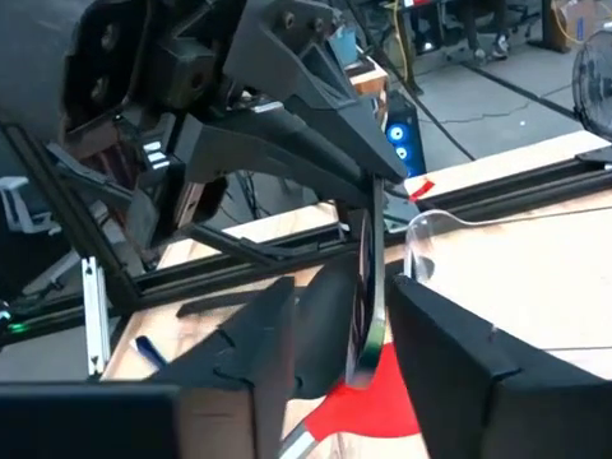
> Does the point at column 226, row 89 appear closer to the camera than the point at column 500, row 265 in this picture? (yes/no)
yes
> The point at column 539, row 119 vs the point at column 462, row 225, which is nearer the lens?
I'd say the point at column 462, row 225.
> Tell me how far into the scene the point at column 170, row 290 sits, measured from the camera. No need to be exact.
It's 61 centimetres away.
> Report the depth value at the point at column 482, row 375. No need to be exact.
It's 6 centimetres away.
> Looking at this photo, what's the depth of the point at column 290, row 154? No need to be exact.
About 16 centimetres.
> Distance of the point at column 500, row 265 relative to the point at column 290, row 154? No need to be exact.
Estimated: 40 centimetres.
